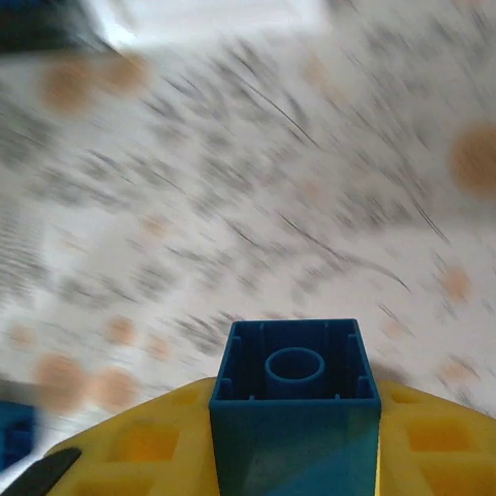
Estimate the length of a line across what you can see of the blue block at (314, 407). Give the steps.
Real size ≈ 3.2 cm
Endpoints: (209, 407), (380, 407)
Size in the image = 380 − 209 = 171 px
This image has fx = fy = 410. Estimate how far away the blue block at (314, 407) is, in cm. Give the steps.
Depth = focal length × real size / size in the image = 410 × 3.2 / 171 = 7.7 cm
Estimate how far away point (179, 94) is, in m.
0.244
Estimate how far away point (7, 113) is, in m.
0.268
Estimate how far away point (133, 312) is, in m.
0.250
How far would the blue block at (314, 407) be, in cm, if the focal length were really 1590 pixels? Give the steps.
Depth = focal length × real size / size in the image = 1590 × 3.2 / 171 = 29.8 cm
